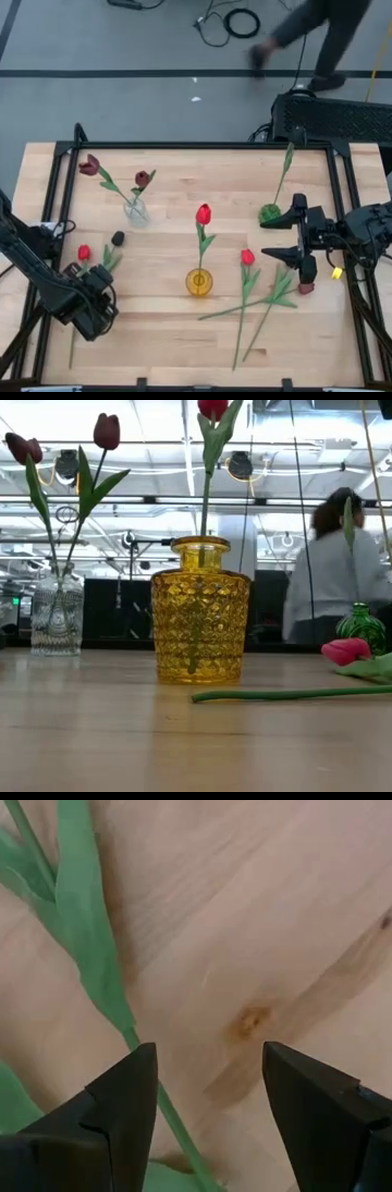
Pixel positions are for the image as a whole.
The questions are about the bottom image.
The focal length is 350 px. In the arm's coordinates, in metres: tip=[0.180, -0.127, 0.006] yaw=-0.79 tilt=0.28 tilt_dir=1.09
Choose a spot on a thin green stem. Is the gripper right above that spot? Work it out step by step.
Thin green stem: at (170, 1114)
Where the gripper would land: (207, 1044)
Offset right in the picture ~ -0.014 m
Offset up in the picture ~ -0.027 m
Picture right, in the arm's axes = (cos(yaw), sin(yaw)) = (cos(-0.79), sin(-0.79)) = (0.704, -0.710)
Picture up, in the arm's axes = (-sin(yaw), cos(yaw)) = (0.710, 0.704)
Move = offset right * picture right + offset up * picture up = -0.014 * (0.704, -0.710) + (-0.027) * (0.710, 0.704) = (-0.029, -0.009) m
Target = tip + move = (0.180, -0.127) + (-0.029, -0.009) = (0.151, -0.136) m
Distance to move = sqrt((-0.029)**2 + (-0.009)**2) = 0.030 m
Lined up (within 0.02 m)? 0.030 >= 0.02, so no
